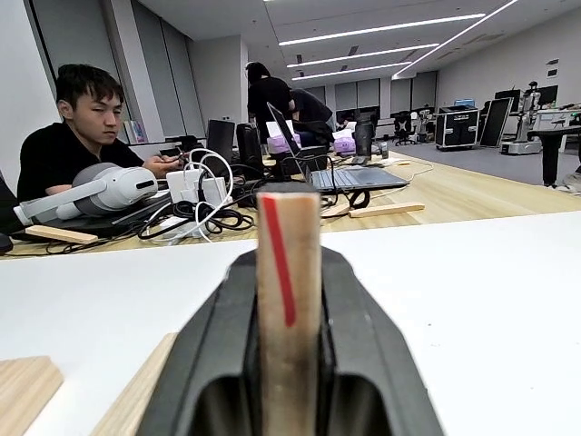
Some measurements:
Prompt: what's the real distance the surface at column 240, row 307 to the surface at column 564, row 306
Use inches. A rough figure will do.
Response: 10 in

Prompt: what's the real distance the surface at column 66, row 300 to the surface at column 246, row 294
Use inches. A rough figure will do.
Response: 13 in

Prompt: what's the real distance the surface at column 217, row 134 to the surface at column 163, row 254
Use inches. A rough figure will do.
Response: 27 in

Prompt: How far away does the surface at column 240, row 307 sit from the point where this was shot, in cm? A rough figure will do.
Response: 6 cm

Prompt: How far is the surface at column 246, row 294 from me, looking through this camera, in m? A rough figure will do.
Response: 0.07 m

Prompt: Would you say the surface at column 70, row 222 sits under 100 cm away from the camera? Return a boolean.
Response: true

